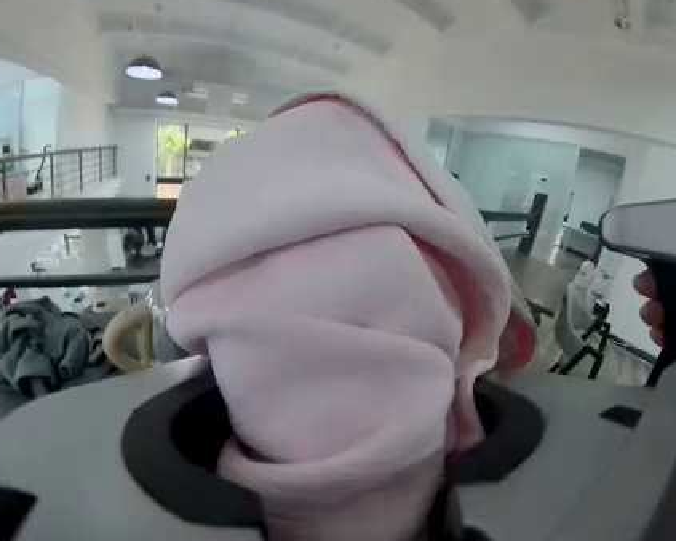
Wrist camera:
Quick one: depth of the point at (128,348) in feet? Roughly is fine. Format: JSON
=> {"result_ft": 1}
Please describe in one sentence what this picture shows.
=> A piece of pink fabric is held up close to the camera by a gripper, inside a bright room with white walls, dark railings, hanging lamps and a pile of grey cloth on the left.
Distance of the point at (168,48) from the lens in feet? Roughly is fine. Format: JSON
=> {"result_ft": 9}
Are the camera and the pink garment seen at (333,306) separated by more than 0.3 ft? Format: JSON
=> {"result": false}
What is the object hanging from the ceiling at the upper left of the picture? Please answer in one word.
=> Lamp
